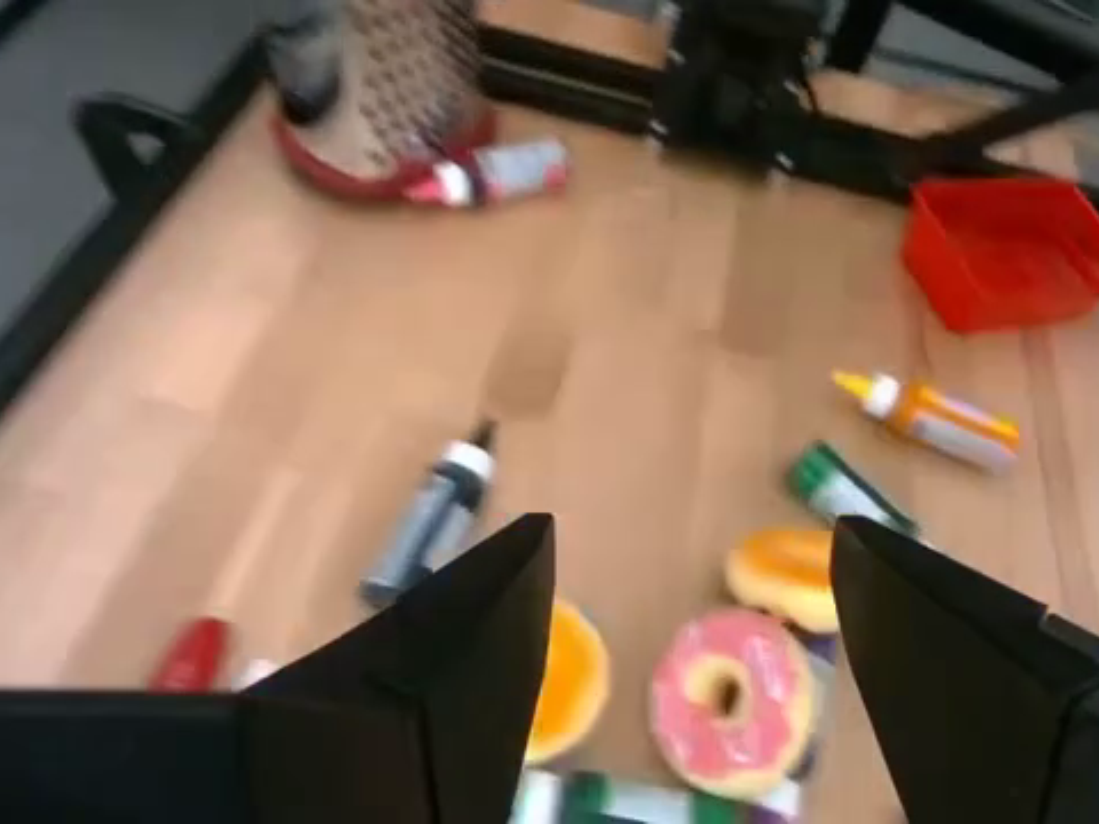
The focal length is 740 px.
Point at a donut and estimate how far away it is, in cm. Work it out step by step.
Pixel: (736, 678)
Endpoints: (653, 686), (811, 718)
Apparent size = sqrt((811 - 653)**2 + (718 - 686)**2) = 161 px
True size ~ 7.7 cm
Depth = focal length * true size / apparent size = 740 * 7.7 / 161 = 35.4 cm
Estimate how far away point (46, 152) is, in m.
1.58
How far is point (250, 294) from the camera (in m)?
0.47
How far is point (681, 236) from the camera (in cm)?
56.5
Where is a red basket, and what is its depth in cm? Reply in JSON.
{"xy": [1015, 252], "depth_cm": 59.3}
